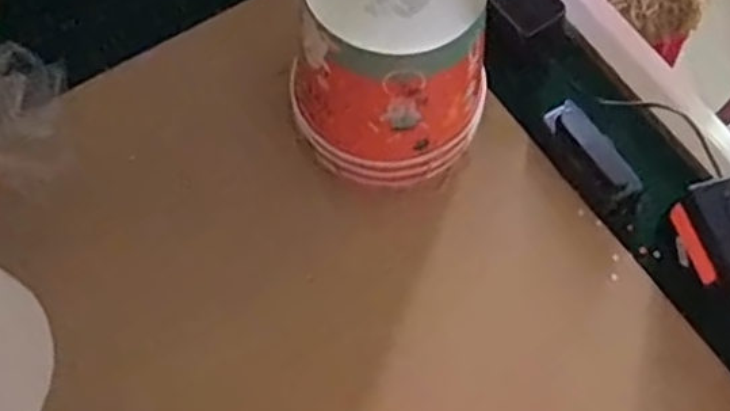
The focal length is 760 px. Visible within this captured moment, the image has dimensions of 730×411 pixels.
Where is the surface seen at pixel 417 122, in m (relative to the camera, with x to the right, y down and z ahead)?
(0.040, -0.062, 0.569)

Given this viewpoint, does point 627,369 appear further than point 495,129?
No

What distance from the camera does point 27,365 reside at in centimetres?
56.5

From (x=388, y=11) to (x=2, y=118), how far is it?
327 millimetres

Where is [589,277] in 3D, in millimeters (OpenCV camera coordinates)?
(184, 59, 613)

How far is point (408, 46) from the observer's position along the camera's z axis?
19.82 inches

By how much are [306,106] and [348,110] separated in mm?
53

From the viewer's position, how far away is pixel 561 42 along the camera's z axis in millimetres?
680

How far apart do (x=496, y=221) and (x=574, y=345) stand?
11.7 cm

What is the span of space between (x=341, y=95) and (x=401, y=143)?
0.215 ft

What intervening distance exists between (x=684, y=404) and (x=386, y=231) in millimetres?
271

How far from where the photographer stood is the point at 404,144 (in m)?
0.586

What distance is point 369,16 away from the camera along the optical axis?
1.689 ft

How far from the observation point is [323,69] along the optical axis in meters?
0.542

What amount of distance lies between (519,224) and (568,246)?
0.044 meters

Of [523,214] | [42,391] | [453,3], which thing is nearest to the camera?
[453,3]

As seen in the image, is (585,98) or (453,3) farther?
(585,98)

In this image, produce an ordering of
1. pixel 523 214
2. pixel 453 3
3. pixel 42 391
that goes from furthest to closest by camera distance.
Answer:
1. pixel 523 214
2. pixel 42 391
3. pixel 453 3

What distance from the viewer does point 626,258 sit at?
617 mm

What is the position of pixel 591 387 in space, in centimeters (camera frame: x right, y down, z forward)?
(18.0, 14.4, 60.0)

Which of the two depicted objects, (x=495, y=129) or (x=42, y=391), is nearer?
(x=42, y=391)

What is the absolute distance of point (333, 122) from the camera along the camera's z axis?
584 mm

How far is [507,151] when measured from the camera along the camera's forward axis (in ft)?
2.127
